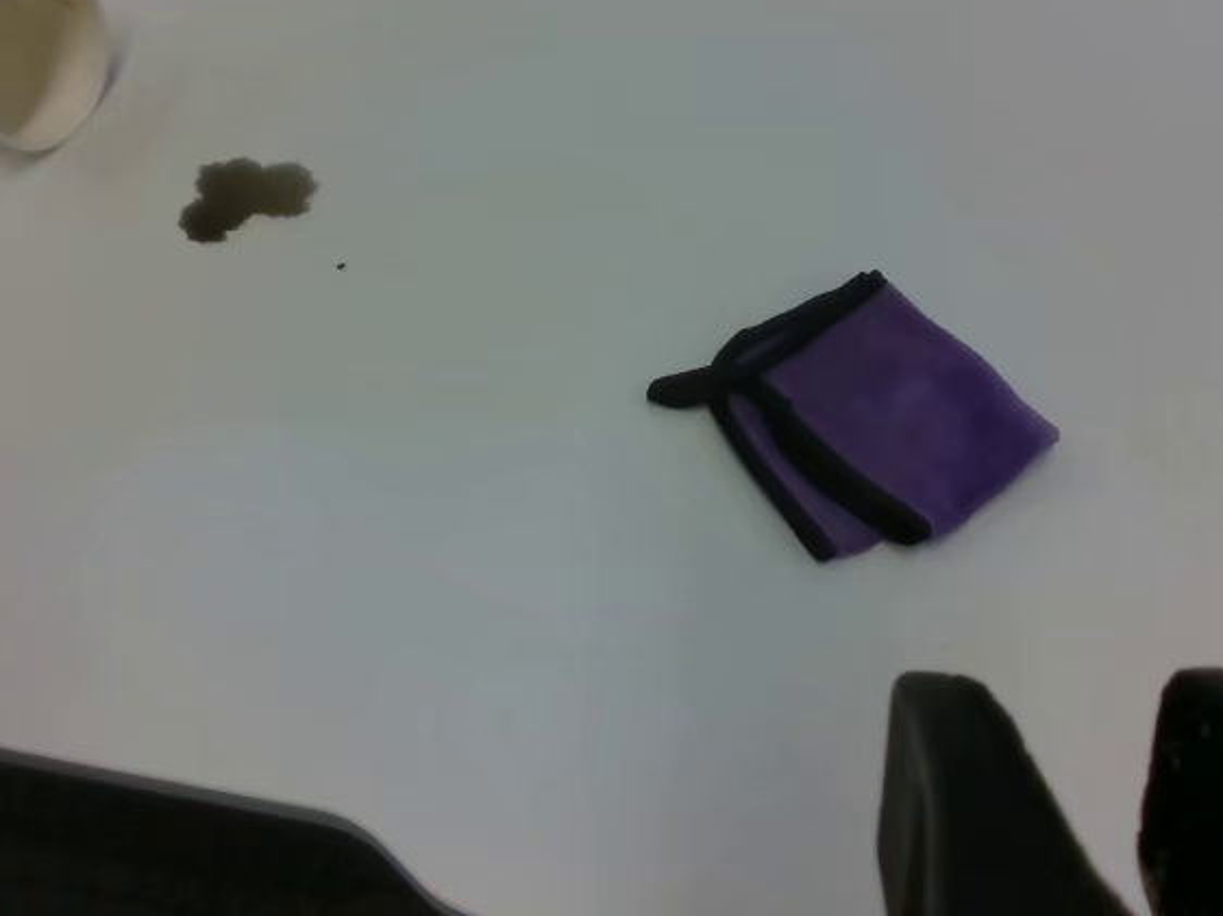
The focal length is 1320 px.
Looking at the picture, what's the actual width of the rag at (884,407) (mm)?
118 millimetres.
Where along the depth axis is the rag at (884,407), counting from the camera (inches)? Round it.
22 inches.
